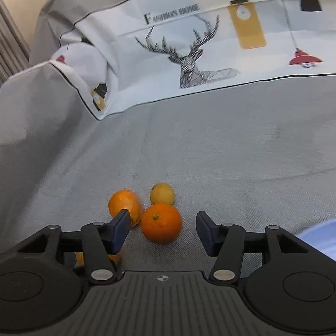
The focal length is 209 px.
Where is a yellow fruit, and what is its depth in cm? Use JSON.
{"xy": [162, 194], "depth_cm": 20.5}
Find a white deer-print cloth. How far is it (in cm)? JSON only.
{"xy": [193, 49], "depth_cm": 41.0}
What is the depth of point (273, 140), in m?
0.23
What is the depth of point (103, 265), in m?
0.06
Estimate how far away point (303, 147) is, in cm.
20.1
